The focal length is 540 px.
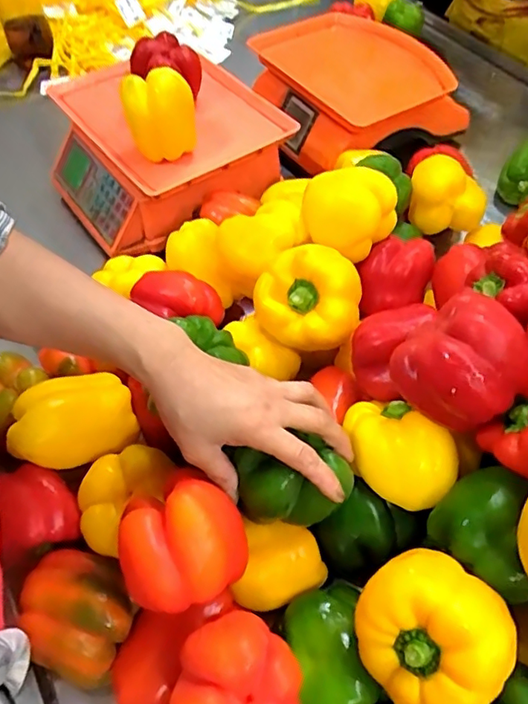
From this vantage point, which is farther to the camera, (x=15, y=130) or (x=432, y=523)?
(x=15, y=130)

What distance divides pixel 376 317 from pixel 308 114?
1.406ft

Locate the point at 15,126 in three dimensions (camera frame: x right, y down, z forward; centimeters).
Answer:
(-57.7, -52.4, 126.5)

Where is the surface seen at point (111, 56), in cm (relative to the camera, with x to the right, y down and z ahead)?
(-28.5, -55.4, 102.1)

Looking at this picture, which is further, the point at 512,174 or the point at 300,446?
the point at 512,174

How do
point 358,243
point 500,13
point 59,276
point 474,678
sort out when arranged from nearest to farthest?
1. point 474,678
2. point 59,276
3. point 358,243
4. point 500,13

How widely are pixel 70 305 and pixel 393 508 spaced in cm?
30.8

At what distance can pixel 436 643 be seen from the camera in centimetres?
34.6

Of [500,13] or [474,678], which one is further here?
[500,13]

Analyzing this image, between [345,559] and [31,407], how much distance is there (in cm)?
31.3

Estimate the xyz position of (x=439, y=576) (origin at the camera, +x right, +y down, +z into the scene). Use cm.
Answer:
(11.9, 15.3, 36.6)

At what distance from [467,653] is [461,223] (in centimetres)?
49.2

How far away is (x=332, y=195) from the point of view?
0.541 meters

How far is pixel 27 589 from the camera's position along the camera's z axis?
1.409 ft

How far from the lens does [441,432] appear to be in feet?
1.394

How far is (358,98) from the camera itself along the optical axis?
86.4 centimetres

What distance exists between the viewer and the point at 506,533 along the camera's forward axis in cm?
37.3

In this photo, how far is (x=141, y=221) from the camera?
0.709 m

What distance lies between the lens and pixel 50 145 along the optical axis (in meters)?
1.274

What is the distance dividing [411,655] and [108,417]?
1.047ft

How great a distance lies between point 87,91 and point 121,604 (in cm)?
68.4

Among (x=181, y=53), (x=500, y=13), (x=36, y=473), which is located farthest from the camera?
(x=500, y=13)

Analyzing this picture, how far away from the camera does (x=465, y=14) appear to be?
3.457ft
